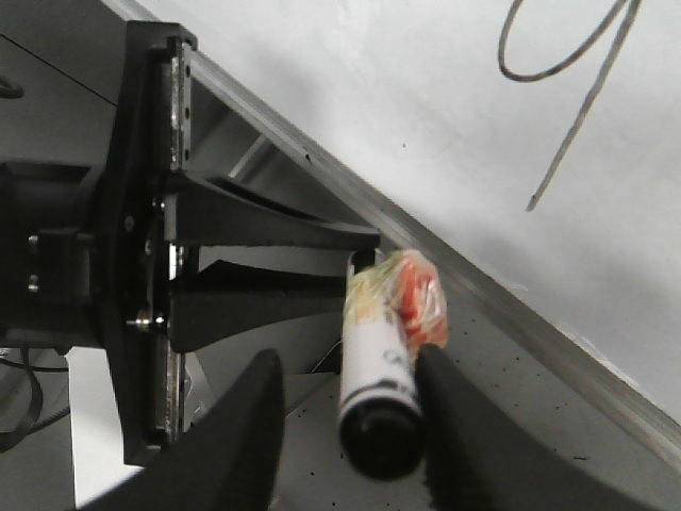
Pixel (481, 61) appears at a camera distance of 20.1cm.
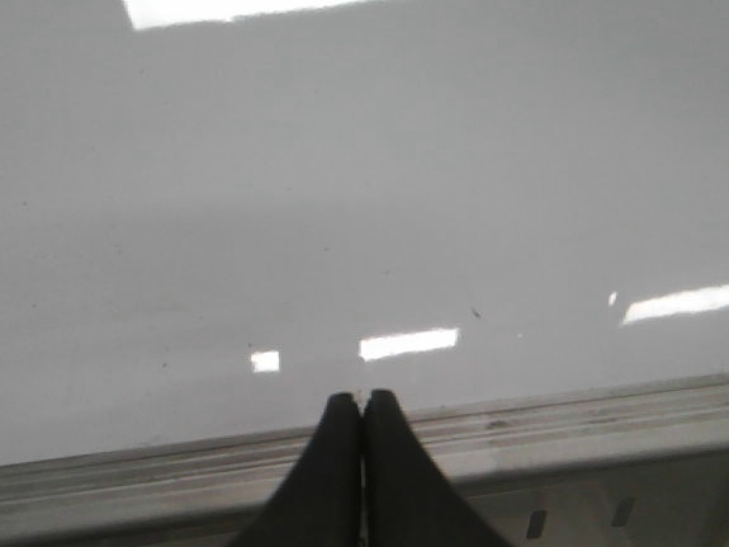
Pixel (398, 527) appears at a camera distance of 7.1cm.
